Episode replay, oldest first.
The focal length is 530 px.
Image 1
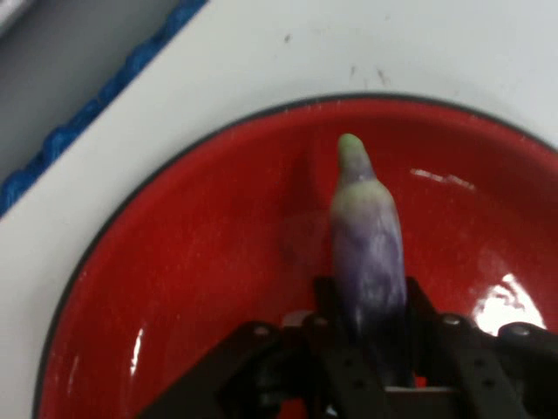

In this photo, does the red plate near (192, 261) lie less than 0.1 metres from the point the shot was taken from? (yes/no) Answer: No
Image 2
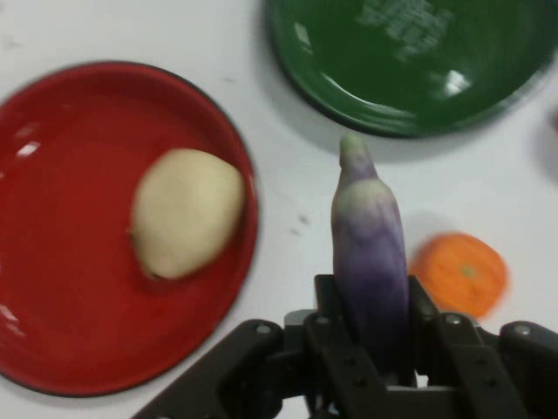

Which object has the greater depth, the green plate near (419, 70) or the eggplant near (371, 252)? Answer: The green plate is farther.
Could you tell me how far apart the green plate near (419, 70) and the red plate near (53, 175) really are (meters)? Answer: roughly 0.296 metres
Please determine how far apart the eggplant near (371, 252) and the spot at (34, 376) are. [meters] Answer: Just about 0.316 metres.
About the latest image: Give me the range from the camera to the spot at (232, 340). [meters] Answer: Somewhere near 0.129 metres.
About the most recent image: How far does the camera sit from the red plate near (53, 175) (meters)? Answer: About 0.419 metres.
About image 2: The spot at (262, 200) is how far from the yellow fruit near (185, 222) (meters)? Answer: Approximately 0.076 metres.
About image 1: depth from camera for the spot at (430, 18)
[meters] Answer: It's roughly 0.241 metres from the lens.
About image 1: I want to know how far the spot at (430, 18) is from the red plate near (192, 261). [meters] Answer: About 0.152 metres apart.
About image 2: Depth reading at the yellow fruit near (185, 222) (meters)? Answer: 0.348 metres.
